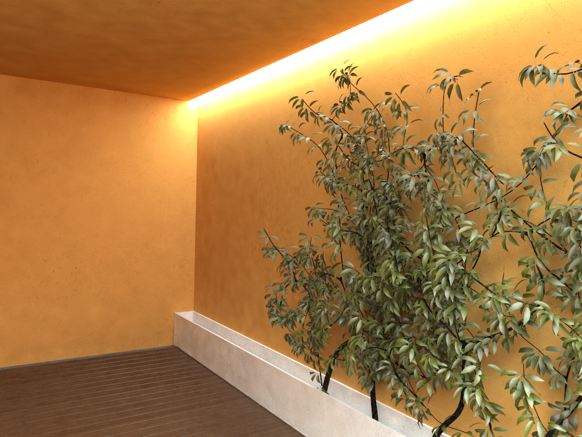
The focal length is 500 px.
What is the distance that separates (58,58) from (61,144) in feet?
3.90

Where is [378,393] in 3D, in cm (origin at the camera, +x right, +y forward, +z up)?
(60, 349, -121)

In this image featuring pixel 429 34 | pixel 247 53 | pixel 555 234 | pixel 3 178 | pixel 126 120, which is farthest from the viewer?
pixel 126 120

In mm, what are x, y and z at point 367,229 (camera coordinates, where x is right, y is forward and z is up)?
(464, 3058, -64)

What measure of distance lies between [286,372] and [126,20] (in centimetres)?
289

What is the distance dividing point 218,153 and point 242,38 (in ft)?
6.71

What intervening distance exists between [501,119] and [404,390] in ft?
5.47

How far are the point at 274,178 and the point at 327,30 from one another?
1.51 metres

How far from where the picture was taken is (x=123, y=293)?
5851mm

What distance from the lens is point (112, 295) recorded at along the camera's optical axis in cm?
579

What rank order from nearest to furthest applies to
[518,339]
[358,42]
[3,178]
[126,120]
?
[518,339] → [358,42] → [3,178] → [126,120]

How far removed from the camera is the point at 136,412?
4141 mm

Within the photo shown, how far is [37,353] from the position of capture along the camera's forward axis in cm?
538

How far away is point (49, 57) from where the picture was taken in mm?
4485

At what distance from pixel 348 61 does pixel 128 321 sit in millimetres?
3938

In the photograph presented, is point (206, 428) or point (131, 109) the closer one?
point (206, 428)

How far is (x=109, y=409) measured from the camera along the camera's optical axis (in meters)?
4.18

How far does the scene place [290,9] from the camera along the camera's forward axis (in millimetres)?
3269

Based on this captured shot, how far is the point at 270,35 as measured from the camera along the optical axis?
377 cm

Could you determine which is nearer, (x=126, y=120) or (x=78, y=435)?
(x=78, y=435)

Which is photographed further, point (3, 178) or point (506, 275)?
point (3, 178)

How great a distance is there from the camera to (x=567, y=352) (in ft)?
7.46

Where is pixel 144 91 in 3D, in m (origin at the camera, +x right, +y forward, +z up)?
(-1.66, 5.72, 1.44)
